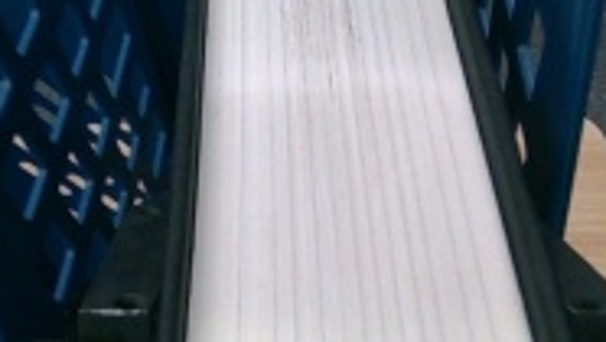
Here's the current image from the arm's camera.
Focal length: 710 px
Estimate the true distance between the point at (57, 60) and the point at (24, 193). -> 1.2 inches
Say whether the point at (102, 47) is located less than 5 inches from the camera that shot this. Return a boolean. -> false
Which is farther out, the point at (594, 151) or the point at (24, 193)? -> the point at (594, 151)
